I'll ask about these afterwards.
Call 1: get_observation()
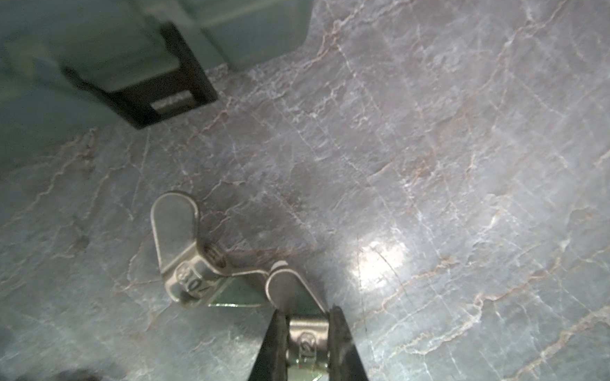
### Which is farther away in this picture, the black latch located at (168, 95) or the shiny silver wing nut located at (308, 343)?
the shiny silver wing nut

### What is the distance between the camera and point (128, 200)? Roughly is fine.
9 cm

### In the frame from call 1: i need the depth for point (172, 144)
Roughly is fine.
9 cm

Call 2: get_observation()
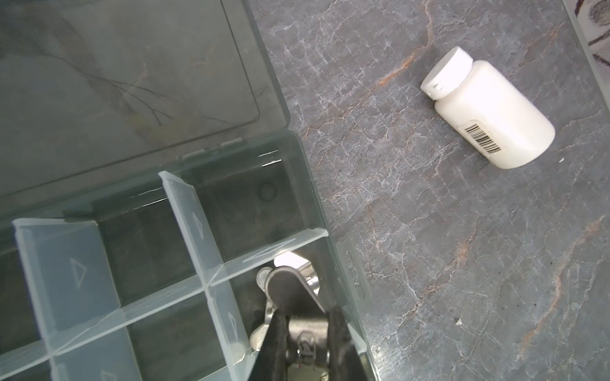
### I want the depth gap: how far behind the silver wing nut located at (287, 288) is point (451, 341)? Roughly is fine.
11 cm

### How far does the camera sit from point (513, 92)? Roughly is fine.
19 cm

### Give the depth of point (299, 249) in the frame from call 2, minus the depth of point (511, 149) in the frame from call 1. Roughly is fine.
8 cm

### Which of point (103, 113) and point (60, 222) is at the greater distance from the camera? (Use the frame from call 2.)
point (103, 113)

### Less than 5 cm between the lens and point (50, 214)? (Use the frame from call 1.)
no

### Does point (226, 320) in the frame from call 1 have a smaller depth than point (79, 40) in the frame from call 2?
yes

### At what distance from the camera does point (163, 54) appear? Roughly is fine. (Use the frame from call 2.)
18 cm

